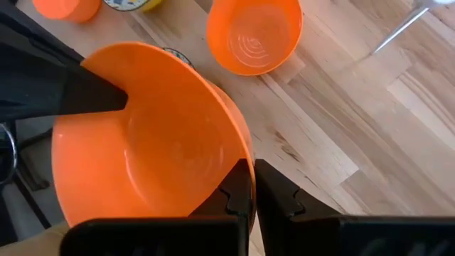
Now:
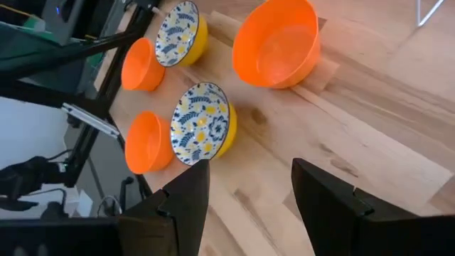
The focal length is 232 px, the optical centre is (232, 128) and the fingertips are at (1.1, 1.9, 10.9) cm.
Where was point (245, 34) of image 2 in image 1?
[222, 3]
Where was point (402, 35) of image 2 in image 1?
[359, 55]
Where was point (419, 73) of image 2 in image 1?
[361, 92]
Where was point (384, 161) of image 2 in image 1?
[320, 153]
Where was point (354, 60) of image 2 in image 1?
[319, 65]
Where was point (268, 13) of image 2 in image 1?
out of view
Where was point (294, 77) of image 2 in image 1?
[266, 71]
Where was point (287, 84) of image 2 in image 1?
[258, 74]
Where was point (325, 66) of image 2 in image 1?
[294, 62]
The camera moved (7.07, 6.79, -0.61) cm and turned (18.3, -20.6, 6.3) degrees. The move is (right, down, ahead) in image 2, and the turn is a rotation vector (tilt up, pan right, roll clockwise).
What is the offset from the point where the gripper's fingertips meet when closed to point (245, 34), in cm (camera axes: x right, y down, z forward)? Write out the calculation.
In image 1: (222, 3)
Lens distortion: small
Corrected for the turn = (222, 3) rotated by (-18.3, 20.6, -6.3) degrees = (296, 82)
Parallax in x = 296 − 245 = 51 px
Pixels from centre = 296 − 232 = 64 px
Depth = (focal length × move right − pixels from centre × move ahead) ÷ parallax = (232 × 7.07 − 64 × (-0.61)) ÷ 51 = (1640.24 − (-39.04)) ÷ 51 = 1679.28 ÷ 51 = 32.9 cm
Right of the camera = (x − centre x) × depth ÷ focal length = (245 − 232) × 32.9 ÷ 232 = 1.8 cm
Down from the camera = (y − centre y) × depth ÷ focal length = (34 − 128) × 32.9 ÷ 232 = -13.3 cm
Offset = (right, down, depth) − fingertips = (1.8, -13.3, 32.9) − (1.1, 1.9, 10.9) = (0.7, -15.2, 22.0) cm
Is that point where the fingertips would close? no
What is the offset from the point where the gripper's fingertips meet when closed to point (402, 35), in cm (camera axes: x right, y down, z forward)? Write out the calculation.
In image 1: (359, 55)
Lens distortion: small
Corrected for the turn = (359, 55) rotated by (-18.3, 20.6, -6.3) degrees = (477, 100)
Parallax in x = 477 − 402 = 75 px
Pixels from centre = 477 − 232 = 245 px
Depth = (focal length × move right − pixels from centre × move ahead) ÷ parallax = (232 × 7.07 − 245 × (-0.61)) ÷ 75 = (1640.24 − (-149.45)) ÷ 75 = 1789.69 ÷ 75 = 23.9 cm
Right of the camera ≈ 17.8 cm
Down from the camera ≈ -9.7 cm
Offset = (right, down, depth) − fingertips = (17.8, -9.7, 23.9) − (1.1, 1.9, 10.9) = (16.7, -11.6, 13.0) cm
Is that point where the fingertips would close? no
